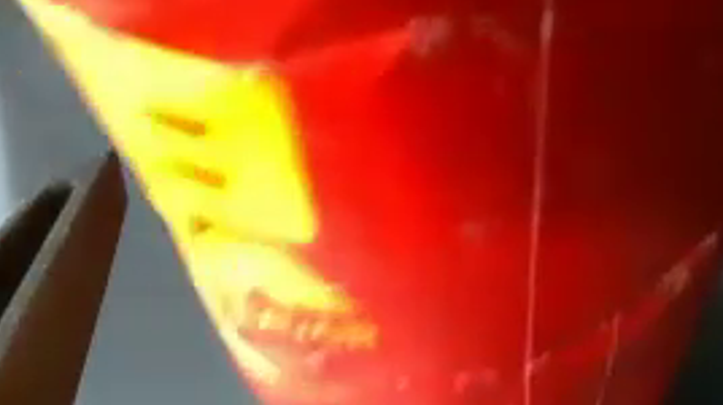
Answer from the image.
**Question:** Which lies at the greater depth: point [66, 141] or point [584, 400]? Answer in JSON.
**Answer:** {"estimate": "point [66, 141]"}

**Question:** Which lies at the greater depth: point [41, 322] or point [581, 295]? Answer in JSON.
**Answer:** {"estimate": "point [41, 322]"}

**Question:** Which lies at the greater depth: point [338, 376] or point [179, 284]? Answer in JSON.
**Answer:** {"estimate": "point [179, 284]"}

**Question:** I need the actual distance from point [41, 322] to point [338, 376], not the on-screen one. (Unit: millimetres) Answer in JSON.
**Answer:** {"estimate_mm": 34}

